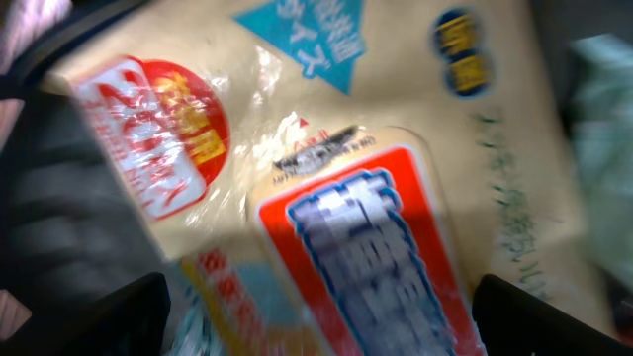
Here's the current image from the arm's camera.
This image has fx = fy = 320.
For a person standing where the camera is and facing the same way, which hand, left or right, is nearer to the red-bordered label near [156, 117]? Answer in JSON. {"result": "left"}
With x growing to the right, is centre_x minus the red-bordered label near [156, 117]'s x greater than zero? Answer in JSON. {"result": "yes"}
